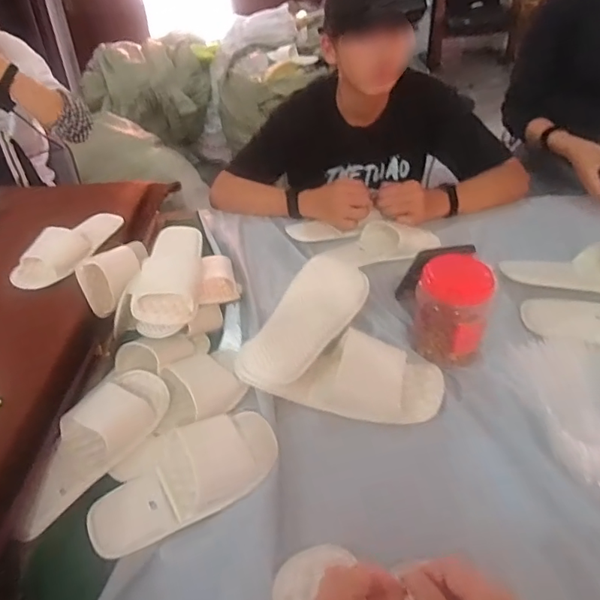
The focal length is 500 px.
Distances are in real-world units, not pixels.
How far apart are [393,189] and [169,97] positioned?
204.3 centimetres

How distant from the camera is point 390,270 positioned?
3.030ft

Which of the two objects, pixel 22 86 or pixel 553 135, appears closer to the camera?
pixel 22 86

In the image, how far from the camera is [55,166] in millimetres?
1332

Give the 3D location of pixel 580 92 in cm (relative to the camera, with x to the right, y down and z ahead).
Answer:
(65.3, -49.8, 125.3)

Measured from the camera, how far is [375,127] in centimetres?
122.6

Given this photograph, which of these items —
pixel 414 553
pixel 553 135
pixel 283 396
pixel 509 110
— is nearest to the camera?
pixel 414 553

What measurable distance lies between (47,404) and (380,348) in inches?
17.13

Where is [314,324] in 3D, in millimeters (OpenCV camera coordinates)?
(16, 33, 749)

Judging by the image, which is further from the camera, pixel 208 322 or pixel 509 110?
pixel 509 110

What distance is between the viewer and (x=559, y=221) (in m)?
1.094

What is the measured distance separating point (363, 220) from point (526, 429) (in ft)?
1.559

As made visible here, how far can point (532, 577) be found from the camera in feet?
1.741

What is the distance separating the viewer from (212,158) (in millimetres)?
2827

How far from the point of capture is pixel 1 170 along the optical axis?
99.9cm

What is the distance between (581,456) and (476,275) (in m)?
0.233

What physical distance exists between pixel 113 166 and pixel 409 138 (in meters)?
1.270

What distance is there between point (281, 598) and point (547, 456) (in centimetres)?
33.4

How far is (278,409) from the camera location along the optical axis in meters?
0.666

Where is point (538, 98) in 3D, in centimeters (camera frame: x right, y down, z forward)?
(58.0, -50.5, 129.6)

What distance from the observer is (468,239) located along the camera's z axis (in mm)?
1119

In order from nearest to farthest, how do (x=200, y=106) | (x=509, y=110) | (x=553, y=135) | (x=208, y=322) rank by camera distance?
(x=208, y=322)
(x=553, y=135)
(x=509, y=110)
(x=200, y=106)

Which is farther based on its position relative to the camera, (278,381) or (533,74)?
(533,74)
